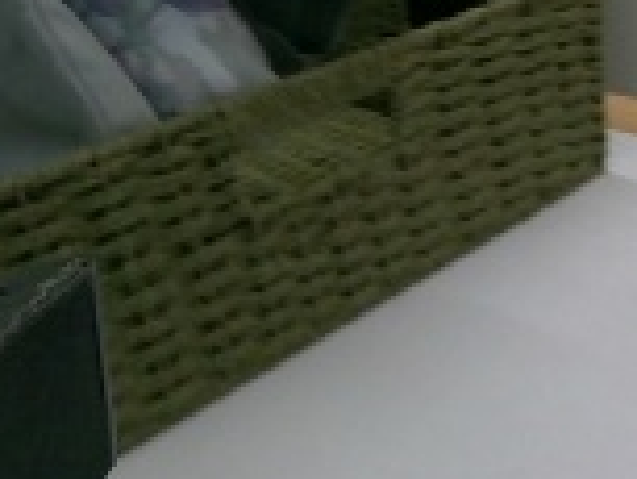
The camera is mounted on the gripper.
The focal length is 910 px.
- Can you tell how far the basket at (247,193) is from the camera? A rough figure will do. Say it as you would aloud.
- Thirty-eight centimetres
- Of the spot at (122,114) and the spot at (72,397), which lies nearer to the camera?
- The spot at (72,397)
- What's the z-distance of the spot at (176,139) from the camera? A rough figure will do. Say it as you would aloud.
- Thirty-five centimetres
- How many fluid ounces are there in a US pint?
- 16 fluid ounces
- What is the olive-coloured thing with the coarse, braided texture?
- A woven basket
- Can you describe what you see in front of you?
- I see a woven olive-green basket standing on a white surface, with pale and dark items inside it that look like fabric or bags. A dark, flat-sided object sits at the lower left, in front of the basket. The picture is rather dim and blurry.
- farther from camera: the spot at (172,476) or the spot at (418,139)?
- The spot at (418,139)
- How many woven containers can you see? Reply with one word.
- One
